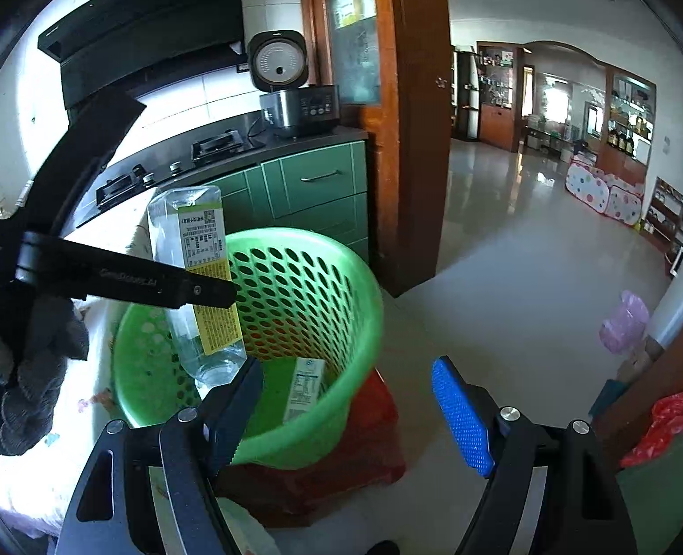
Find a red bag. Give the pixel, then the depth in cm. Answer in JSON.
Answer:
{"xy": [373, 431], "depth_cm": 41.4}

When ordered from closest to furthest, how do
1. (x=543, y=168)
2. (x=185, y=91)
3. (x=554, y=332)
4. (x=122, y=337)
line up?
(x=122, y=337) < (x=185, y=91) < (x=554, y=332) < (x=543, y=168)

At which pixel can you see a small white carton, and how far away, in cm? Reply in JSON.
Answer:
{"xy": [305, 389], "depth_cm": 35.6}

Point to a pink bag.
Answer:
(625,320)

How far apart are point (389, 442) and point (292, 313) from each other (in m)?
0.35

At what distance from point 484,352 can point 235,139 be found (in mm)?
1317

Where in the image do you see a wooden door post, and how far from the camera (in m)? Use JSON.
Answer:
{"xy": [418, 165], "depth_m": 0.942}

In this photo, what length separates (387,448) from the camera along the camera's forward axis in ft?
1.65

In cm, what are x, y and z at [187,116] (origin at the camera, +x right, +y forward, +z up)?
(-71.6, 96.2, 75.5)

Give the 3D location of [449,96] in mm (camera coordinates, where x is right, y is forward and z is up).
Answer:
(410, 822, 699)

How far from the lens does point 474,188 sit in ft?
7.79

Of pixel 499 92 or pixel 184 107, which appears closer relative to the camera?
pixel 184 107

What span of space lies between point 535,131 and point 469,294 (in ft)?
16.30

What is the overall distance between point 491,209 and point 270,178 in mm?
1903

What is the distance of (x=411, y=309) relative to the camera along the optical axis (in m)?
1.24

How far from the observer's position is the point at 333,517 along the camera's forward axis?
23.26 inches

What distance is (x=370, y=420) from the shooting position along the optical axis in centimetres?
40.5

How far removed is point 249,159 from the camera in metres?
0.78

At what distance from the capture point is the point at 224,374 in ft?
0.52

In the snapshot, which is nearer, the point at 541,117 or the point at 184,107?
the point at 184,107

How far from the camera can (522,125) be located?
3.60 m

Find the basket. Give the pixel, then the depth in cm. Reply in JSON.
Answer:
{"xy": [302, 276], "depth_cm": 33.6}
